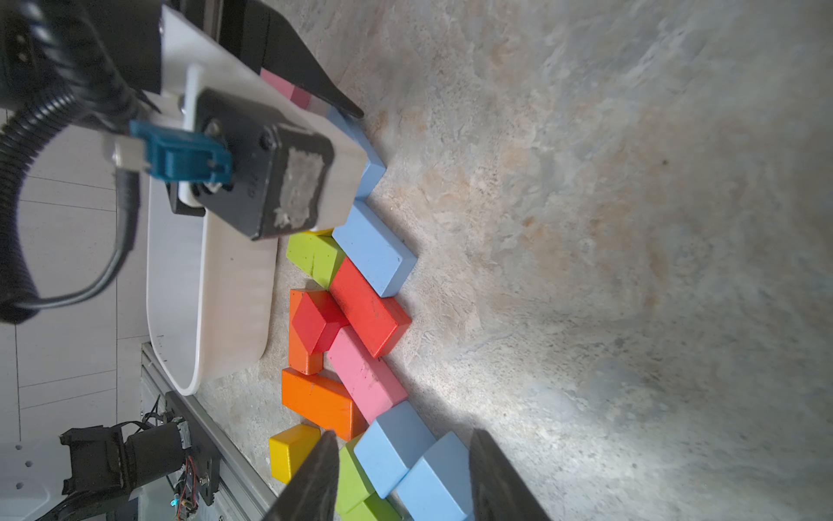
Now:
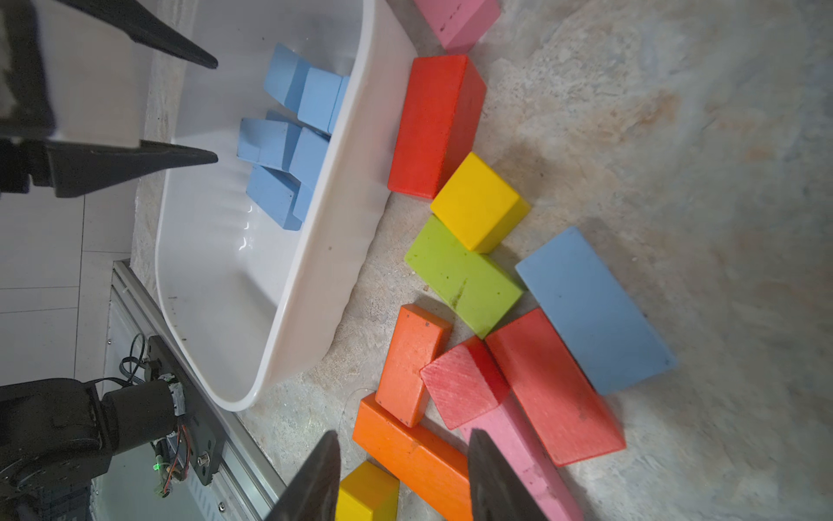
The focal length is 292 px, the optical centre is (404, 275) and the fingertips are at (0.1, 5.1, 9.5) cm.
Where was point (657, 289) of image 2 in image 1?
[404, 222]
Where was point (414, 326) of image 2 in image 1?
[297, 299]
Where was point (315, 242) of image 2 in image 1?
[212, 252]
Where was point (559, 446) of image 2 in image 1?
[372, 343]
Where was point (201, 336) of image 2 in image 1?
[178, 356]
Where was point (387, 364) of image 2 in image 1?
[290, 334]
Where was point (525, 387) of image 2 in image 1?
[350, 311]
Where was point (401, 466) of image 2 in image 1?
[311, 409]
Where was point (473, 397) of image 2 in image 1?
[328, 331]
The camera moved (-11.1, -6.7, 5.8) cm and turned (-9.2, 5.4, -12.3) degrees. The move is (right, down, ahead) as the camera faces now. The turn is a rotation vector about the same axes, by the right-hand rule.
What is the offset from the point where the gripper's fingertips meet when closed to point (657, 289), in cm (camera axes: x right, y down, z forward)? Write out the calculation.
Same point in image 1: (404, 222)
Lens distortion: small
Corrected for the turn = (404, 222) rotated by (9.2, -5.4, 12.3) degrees = (393, 170)
Parallax in x = 393 − 657 = -264 px
Pixels from centre = 393 − 404 = -11 px
Depth = (focal length × move right − pixels from centre × move ahead) / parallax = (292 × (-11.1) − (-11) × 5.8) / (-264) = (-3241.2 − (-63.8)) / (-264) = -3177.4 / (-264) = 12.0 cm
Right of the camera = (x − centre x) × depth / focal length = (657 − 404) × 12.0 / 292 = 10.4 cm
Down from the camera = (y − centre y) × depth / focal length = (289 − 275) × 12.0 / 292 = 0.6 cm
From the fingertips = (right, down, depth) − fingertips = (10.4, 0.6, 12.0) − (0.1, 5.1, 9.5) = (10.3, -4.5, 2.5) cm
Is that point where the fingertips would close? no
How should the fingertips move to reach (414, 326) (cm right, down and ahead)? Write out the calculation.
Same point in image 1: (297, 299)
Lens distortion: small
Corrected for the turn = (297, 299) rotated by (9.2, -5.4, 12.3) degrees = (266, 225)
Parallax in x = 266 − 414 = -148 px
Pixels from centre = 266 − 404 = -138 px
Depth = (focal length × move right − pixels from centre × move ahead) / parallax = (292 × (-11.1) − (-138) × 5.8) / (-148) = (-3241.2 − (-800.4)) / (-148) = -2440.8 / (-148) = 16.5 cm
Right of the camera ≈ 0.6 cm
Down from the camera ≈ 2.6 cm
From the fingertips = (right, down, depth) − fingertips = (0.6, 2.6, 16.5) − (0.1, 5.1, 9.5) = (0.5, -2.5, 7.0) cm
Is that point where the fingertips would close? no
